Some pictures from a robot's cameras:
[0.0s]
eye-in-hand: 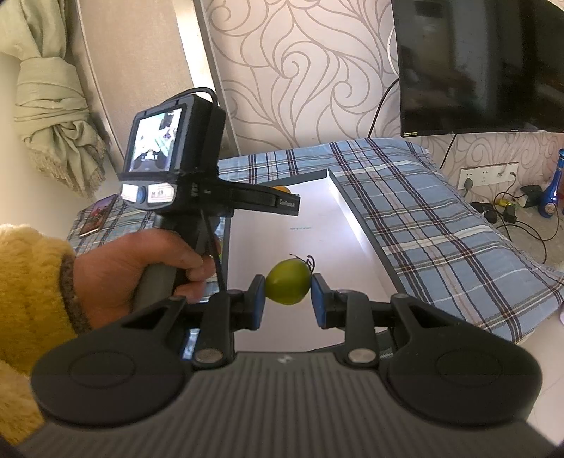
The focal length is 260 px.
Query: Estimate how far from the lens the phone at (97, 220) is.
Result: Depth: 52.6 cm.
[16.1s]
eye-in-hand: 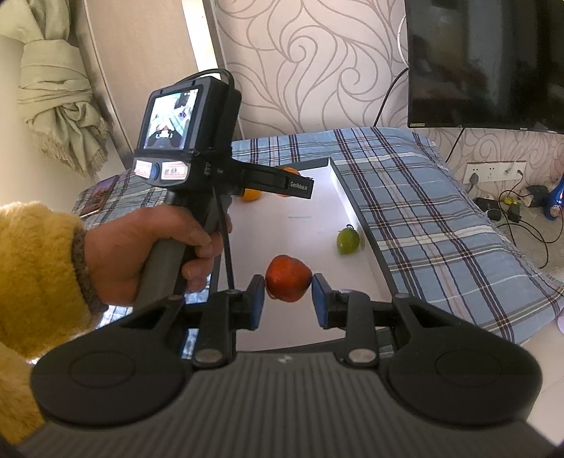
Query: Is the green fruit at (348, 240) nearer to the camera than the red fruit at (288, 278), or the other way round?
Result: It looks like the red fruit is nearer.
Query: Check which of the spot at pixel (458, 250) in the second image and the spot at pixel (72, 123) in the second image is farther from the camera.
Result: It would be the spot at pixel (72, 123) in the second image.
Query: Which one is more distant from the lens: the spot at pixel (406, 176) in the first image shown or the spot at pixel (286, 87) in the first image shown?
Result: The spot at pixel (286, 87) in the first image shown sits farther back.
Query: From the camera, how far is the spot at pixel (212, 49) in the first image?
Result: Maybe 55.3 cm.
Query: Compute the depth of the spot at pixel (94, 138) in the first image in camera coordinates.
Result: 56.6 cm or so.
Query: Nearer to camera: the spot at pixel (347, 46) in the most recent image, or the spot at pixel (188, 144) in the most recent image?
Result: The spot at pixel (188, 144) in the most recent image is the nearer one.
